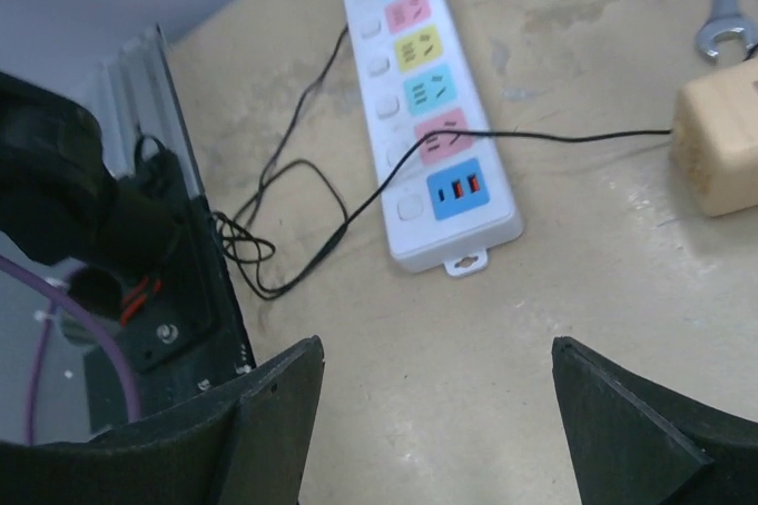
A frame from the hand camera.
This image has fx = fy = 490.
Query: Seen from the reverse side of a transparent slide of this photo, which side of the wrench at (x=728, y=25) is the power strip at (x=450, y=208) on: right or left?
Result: Right
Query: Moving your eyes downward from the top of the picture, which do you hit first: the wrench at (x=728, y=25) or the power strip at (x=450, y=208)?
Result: The wrench
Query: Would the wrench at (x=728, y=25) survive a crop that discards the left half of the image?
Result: Yes
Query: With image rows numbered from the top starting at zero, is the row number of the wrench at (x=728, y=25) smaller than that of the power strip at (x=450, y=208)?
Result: Yes
